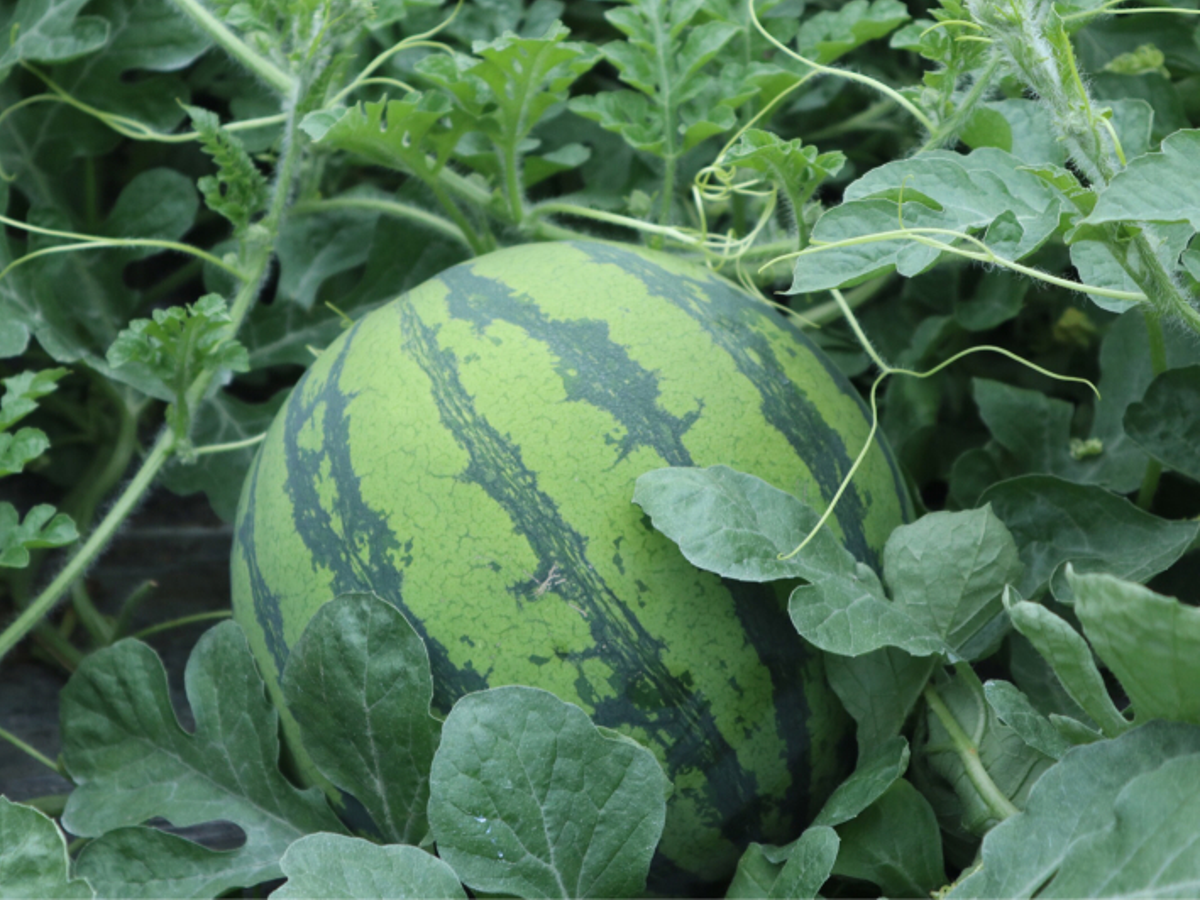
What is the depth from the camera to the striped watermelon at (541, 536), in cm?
123.2
